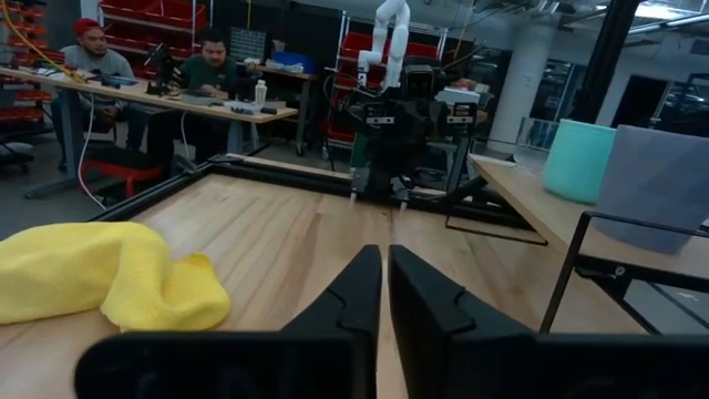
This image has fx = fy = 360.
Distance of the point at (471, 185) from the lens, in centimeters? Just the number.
74.0
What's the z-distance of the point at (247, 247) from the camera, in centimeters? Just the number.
48.9
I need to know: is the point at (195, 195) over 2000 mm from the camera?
No
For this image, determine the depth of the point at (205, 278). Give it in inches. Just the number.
14.7
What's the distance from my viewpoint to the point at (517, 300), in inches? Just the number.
18.3
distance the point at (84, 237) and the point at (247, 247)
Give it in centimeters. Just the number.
18.3
